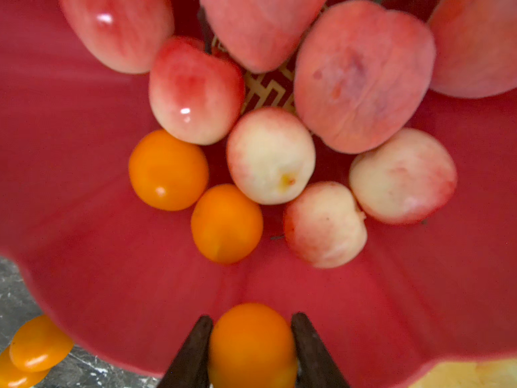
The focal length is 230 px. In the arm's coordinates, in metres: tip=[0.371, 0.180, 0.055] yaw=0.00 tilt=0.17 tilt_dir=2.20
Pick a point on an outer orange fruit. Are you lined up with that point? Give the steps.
Outer orange fruit: pixel (252, 347)
Going straight down, the gripper lands at: (256, 303)
Offset right in the image ≈ 0.001 m
Offset up in the image ≈ 0.012 m, after correcting for the viewing angle (in raw pixels, the point is below the landing spot)
Image right, in the arm's axes = (cos(yaw), sin(yaw)) = (cos(0.00), sin(0.00)) = (1.000, 0.000)
Image up, in the arm's axes = (-sin(yaw), cos(yaw)) = (0.000, 1.000)
Move = offset right × image right + offset up × image up = 0.001 × (1.000, 0.000) + 0.012 × (0.000, 1.000) = (0.001, 0.012) m
Target = tip + move = (0.371, 0.180) + (0.001, 0.012) = (0.372, 0.192) m
Length of the move = √(0.001² + 0.012²) = 0.012 m
Lined up (within 0.02 m)? 0.012 < 0.02, so yes
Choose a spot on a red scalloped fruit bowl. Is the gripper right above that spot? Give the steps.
Red scalloped fruit bowl: pixel (457, 287)
Going straight down, the gripper lands at: (256, 303)
Offset right in the image ≈ 0.079 m
Offset up in the image ≈ 0.021 m
Image right, in the arm's axes = (cos(yaw), sin(yaw)) = (cos(0.00), sin(0.00)) = (1.000, 0.000)
Image up, in the arm's axes = (-sin(yaw), cos(yaw)) = (0.000, 1.000)
Move = offset right × image right + offset up × image up = 0.079 × (1.000, 0.000) + 0.021 × (0.000, 1.000) = (0.079, 0.021) m
Target = tip + move = (0.371, 0.180) + (0.079, 0.021) = (0.450, 0.201) m
Length of the move = √(0.079² + 0.021²) = 0.082 m
Lined up (within 0.02 m)? 0.082 ≥ 0.02, so no
